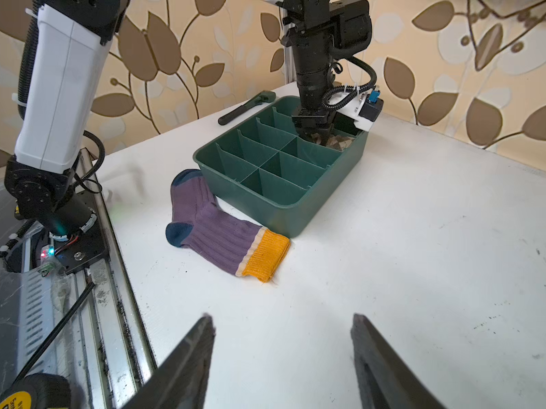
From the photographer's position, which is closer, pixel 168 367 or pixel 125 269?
pixel 168 367

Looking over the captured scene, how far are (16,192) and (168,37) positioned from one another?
50.4 cm

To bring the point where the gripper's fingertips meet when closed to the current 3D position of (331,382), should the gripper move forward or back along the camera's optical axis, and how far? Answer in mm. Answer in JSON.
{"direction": "forward", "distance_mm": 155}

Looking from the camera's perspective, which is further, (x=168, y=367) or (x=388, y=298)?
(x=388, y=298)

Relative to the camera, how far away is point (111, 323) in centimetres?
31.8

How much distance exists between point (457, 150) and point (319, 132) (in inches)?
13.18

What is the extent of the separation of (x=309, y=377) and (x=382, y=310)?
119mm

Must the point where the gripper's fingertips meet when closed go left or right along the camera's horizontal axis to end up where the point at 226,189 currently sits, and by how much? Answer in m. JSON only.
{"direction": "left", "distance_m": 0.081}

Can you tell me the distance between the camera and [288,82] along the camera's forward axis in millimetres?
922

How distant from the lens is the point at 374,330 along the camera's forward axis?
8.5cm

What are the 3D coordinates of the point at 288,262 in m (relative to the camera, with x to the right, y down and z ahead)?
(0.025, 0.083, 0.353)

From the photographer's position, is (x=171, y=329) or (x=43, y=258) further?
(x=43, y=258)

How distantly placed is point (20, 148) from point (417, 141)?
71.5cm

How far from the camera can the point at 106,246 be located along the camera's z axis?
399 mm

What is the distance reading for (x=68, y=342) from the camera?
1.004 feet

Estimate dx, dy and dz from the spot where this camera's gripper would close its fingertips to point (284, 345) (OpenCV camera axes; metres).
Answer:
(0.011, 0.111, 0.184)

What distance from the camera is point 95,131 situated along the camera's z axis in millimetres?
633

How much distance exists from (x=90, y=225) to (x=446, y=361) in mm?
562

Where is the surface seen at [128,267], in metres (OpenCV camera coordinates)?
(-0.231, 0.093, 0.379)

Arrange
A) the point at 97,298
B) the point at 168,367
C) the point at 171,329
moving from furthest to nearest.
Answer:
1. the point at 97,298
2. the point at 171,329
3. the point at 168,367

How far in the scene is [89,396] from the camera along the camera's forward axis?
0.871 feet

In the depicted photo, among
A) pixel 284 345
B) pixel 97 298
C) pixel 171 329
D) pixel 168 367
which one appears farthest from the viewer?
pixel 97 298

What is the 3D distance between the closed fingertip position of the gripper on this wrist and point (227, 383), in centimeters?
22.2

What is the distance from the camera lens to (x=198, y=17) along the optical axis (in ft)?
2.086

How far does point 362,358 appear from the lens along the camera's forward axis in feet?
0.293

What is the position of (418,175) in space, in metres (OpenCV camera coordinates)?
(0.298, -0.056, 0.454)

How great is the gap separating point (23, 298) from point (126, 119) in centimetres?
47.1
